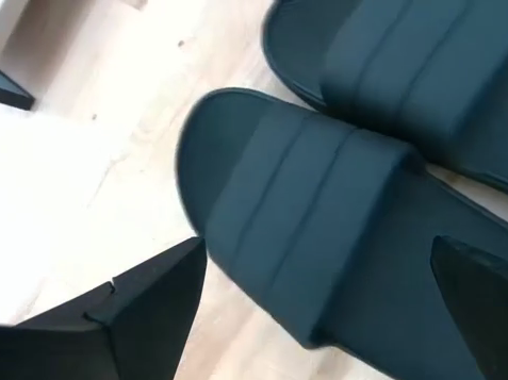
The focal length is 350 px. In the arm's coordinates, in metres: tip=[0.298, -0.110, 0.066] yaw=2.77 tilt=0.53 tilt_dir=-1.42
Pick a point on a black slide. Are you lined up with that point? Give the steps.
Black slide: pixel (486, 79)
Spot straight below the gripper: (333, 251)
Gap right in the image ~ 0.054 m
Gap up in the image ~ 0.059 m
Image right, in the arm's axes = (cos(yaw), sin(yaw)) = (cos(2.77), sin(2.77)) = (-0.932, 0.363)
Image up, in the arm's axes = (-sin(yaw), cos(yaw)) = (-0.363, -0.932)
Move = gap right * image right + gap up * image up = 0.054 * (-0.932, 0.363) + 0.059 * (-0.363, -0.932) = (-0.072, -0.035) m
New position = tip + move = (0.298, -0.110) + (-0.072, -0.035) = (0.226, -0.145) m
Length of the move = sqrt((-0.072)**2 + (-0.035)**2) = 0.080 m
Lined up (within 0.02 m)? 0.080 >= 0.02, so no
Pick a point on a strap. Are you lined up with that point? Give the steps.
Strap: pixel (294, 213)
Spot straight below the gripper: (333, 251)
Gap right in the image ~ -0.016 m
Gap up in the image ~ 0.014 m
Image right, in the arm's axes = (cos(yaw), sin(yaw)) = (cos(2.77), sin(2.77)) = (-0.932, 0.363)
Image up, in the arm's axes = (-sin(yaw), cos(yaw)) = (-0.363, -0.932)
Move = gap right * image right + gap up * image up = -0.016 * (-0.932, 0.363) + 0.014 * (-0.363, -0.932) = (0.010, -0.019) m
New position = tip + move = (0.298, -0.110) + (0.010, -0.019) = (0.308, -0.129) m
Length of the move = sqrt(0.010**2 + (-0.019)**2) = 0.021 m
Lined up (within 0.02 m)? 0.021 >= 0.02, so no
